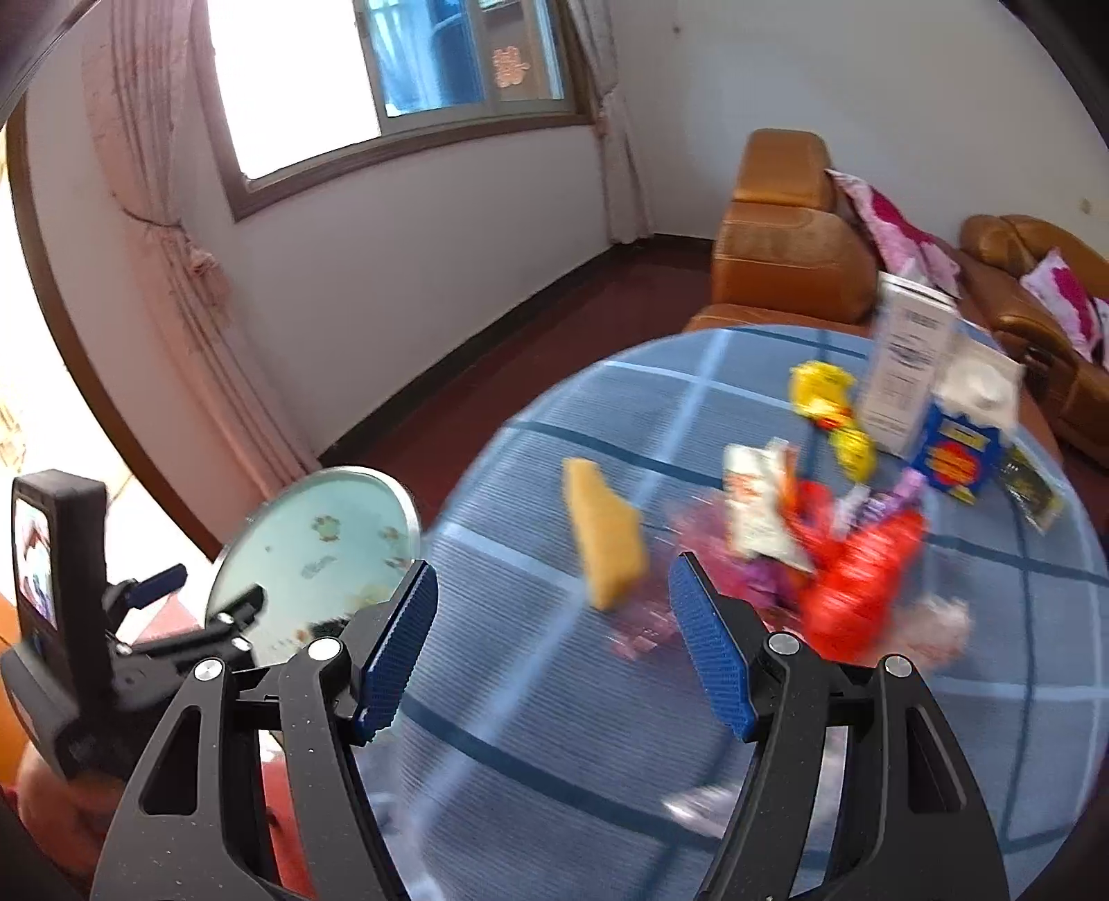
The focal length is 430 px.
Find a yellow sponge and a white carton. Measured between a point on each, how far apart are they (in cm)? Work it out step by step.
Yellow sponge: at (606, 524), depth ~ 22.6 cm
White carton: at (899, 357), depth ~ 21.6 cm
Difference across the image ~ 23.5 cm
Depth difference = 22.6 - 21.6 = 1.0 cm
Distance = sqrt(difference across the image**2 + depth difference**2) = sqrt(23.5**2 + 1.0**2) = 23.5 cm
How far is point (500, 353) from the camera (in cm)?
173.5
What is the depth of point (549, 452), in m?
0.306
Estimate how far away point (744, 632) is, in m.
0.077
